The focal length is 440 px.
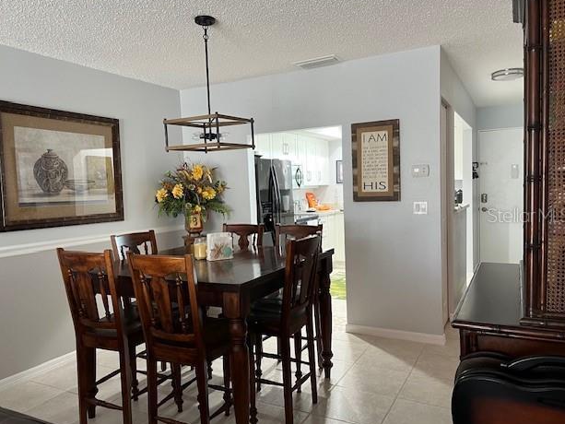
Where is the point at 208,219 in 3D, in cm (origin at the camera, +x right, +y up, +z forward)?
(-81, -9, 481)

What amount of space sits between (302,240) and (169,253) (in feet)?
4.11

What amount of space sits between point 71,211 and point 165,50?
153cm

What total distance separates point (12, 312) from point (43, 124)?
1.44m

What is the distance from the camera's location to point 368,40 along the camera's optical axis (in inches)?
132

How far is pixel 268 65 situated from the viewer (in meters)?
3.95

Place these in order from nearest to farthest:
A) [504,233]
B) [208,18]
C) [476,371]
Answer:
[476,371]
[208,18]
[504,233]

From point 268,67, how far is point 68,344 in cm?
295

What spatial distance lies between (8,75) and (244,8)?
187 cm

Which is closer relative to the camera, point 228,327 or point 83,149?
point 228,327

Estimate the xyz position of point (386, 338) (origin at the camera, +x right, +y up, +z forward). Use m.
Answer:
(0.91, -1.11, 3.87)

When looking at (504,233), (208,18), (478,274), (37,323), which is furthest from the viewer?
(504,233)

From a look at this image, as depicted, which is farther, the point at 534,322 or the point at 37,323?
the point at 37,323

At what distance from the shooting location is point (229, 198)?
4684mm

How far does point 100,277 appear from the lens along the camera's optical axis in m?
2.33

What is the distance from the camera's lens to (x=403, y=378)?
3.07 m

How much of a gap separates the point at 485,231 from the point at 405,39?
4.09m

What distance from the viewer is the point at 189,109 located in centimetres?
479

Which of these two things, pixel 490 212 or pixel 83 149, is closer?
pixel 83 149

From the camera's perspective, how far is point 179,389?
2629 mm

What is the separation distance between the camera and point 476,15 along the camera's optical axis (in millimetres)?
2942

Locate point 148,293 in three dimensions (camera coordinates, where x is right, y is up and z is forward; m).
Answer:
(-0.67, -0.41, 2.19)

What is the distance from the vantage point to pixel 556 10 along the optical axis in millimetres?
1370
